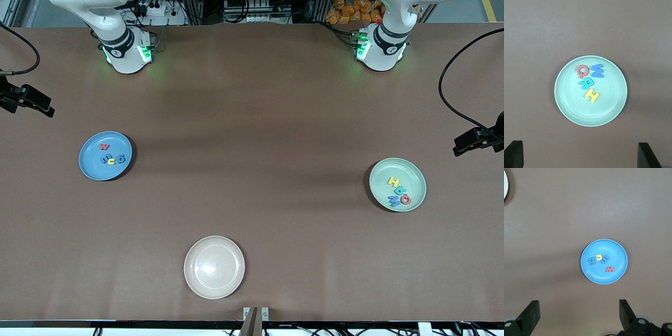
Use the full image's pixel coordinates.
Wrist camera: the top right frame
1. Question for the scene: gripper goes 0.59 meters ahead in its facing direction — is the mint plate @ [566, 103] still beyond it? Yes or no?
No.
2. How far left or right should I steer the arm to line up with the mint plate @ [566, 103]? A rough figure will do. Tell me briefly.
That's 0.07 meters left.
